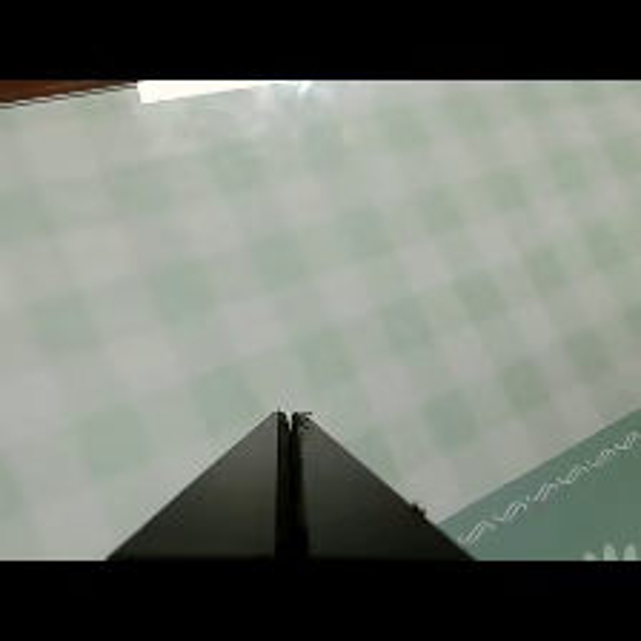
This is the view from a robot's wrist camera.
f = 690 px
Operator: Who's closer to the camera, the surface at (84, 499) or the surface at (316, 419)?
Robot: the surface at (84, 499)
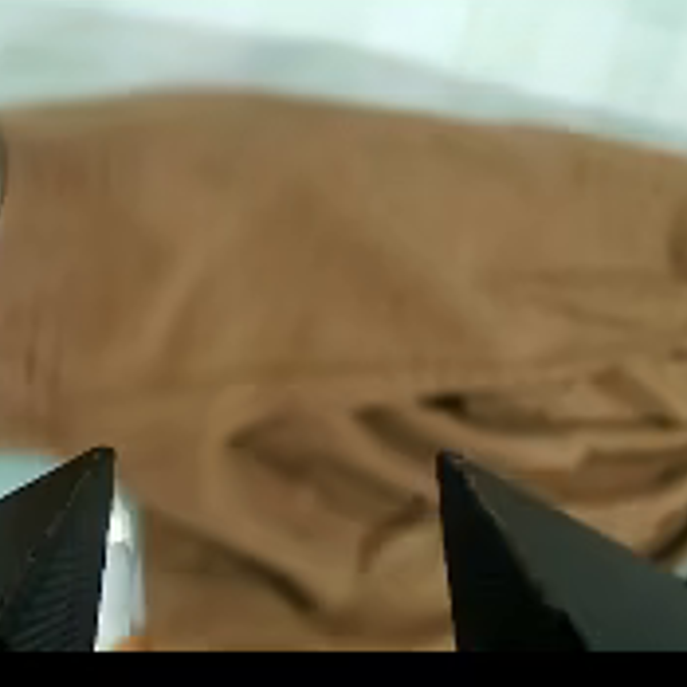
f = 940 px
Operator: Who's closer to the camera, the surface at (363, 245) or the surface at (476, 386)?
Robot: the surface at (363, 245)
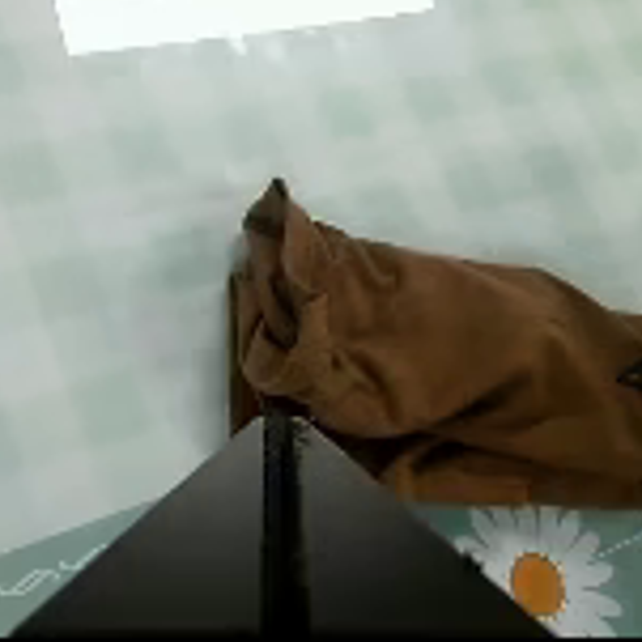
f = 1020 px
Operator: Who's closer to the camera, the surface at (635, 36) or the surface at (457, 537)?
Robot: the surface at (457, 537)
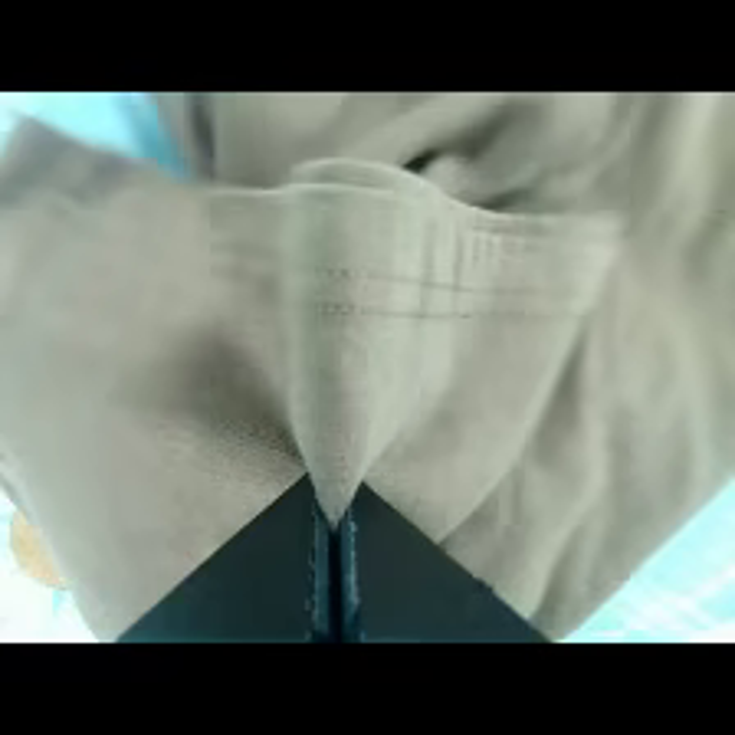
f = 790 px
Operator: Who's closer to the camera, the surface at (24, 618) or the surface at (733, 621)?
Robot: the surface at (24, 618)
